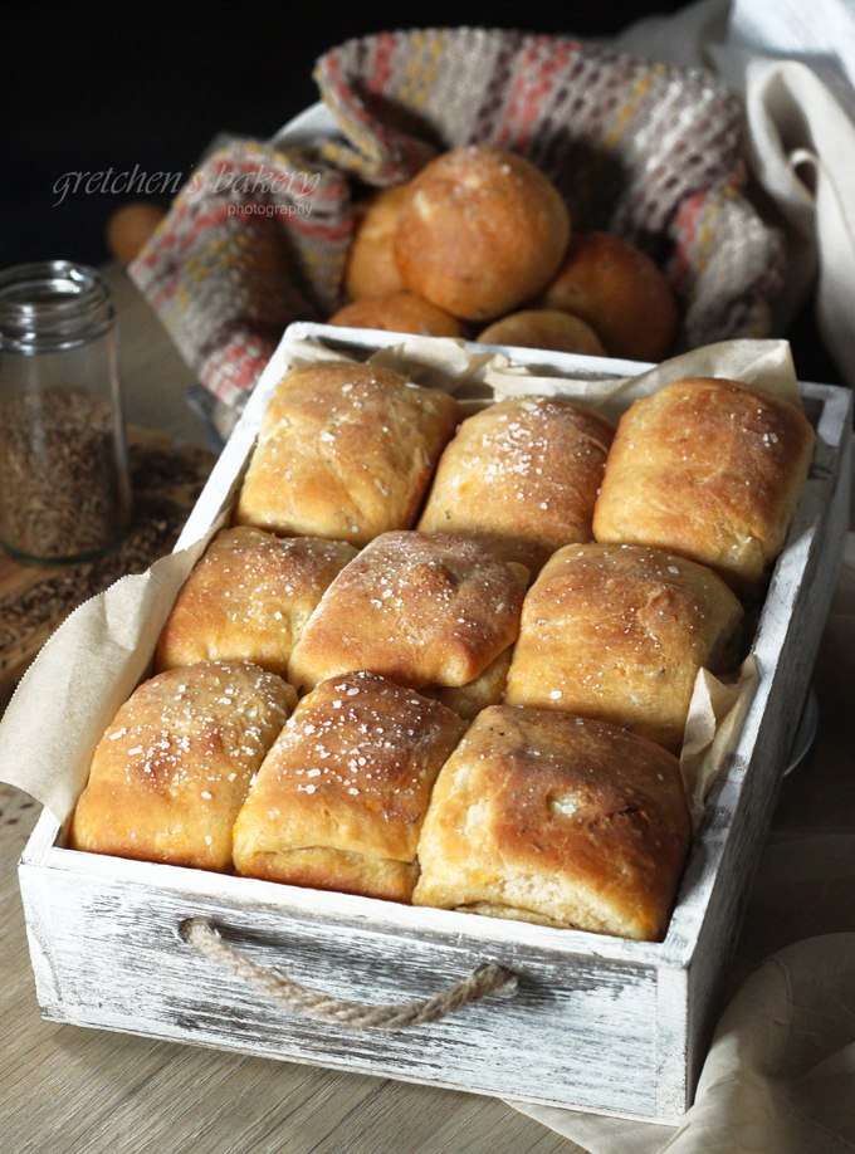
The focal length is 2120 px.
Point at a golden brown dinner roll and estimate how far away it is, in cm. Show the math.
Location: (556, 826)
Endpoints: (430, 808), (689, 841)
Apparent size = sqrt((689 - 430)**2 + (841 - 808)**2) = 261 px
Real size ~ 7.4 cm
Depth = focal length * real size / apparent size = 2120 * 7.4 / 261 = 60.1 cm
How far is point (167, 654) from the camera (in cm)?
69.2
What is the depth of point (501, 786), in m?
0.608
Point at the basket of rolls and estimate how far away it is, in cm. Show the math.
Location: (462, 164)
Endpoints: (140, 254), (743, 184)
Apparent size = sqrt((743 - 140)**2 + (254 - 184)**2) = 607 px
Real size ~ 29.3 cm
Depth = focal length * real size / apparent size = 2120 * 29.3 / 607 = 102.3 cm
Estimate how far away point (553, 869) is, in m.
0.593
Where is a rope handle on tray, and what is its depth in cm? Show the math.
Location: (337, 1006)
Endpoints: (181, 935), (511, 996)
Apparent size = sqrt((511 - 181)**2 + (996 - 935)**2) = 336 px
Real size ~ 9.3 cm
Depth = focal length * real size / apparent size = 2120 * 9.3 / 336 = 58.7 cm
